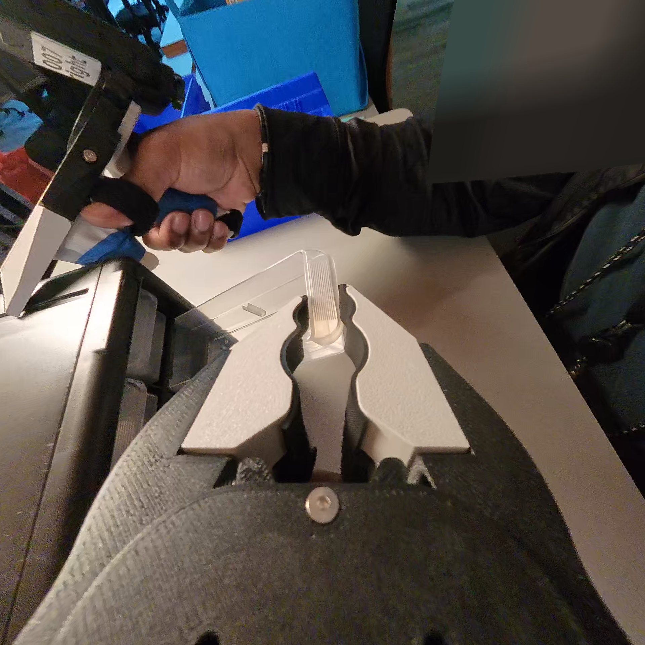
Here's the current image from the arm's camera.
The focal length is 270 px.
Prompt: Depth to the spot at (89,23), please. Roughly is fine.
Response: 6in

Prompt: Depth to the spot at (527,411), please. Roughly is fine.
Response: 11in

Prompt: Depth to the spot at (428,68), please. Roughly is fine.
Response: 82in

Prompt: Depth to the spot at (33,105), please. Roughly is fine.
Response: 52in

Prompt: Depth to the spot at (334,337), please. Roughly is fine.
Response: 5in

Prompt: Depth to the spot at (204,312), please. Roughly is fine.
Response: 8in

